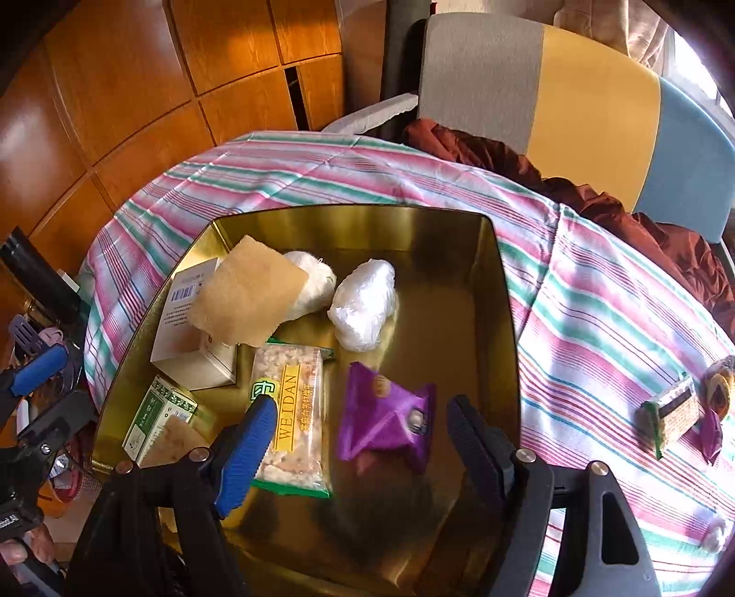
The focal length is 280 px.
**How far back from the lens is the spot at (312, 189) in cm?**
35.3

**How far back from the lens is the purple snack packet at (386, 423) in cm?**
14.9

**How far back from the lens is the striped tablecloth at (597, 322) in cm?**
19.2

**How far back from the lens is the WEIDAN packet at (289, 413) in cm?**
16.0

**How far back from the lens is the green box at (155, 418) in cm?**
15.7

**How far back from the lens is the spot at (402, 81) in cm?**
73.1

**Does the gold tray at (505, 322) appear closer to the camera than the spot at (149, 174) in this picture? Yes or no?**
yes

**Compute the depth of the tan sponge at (247, 299) in camera coordinates. I need it in cm.**
14.7

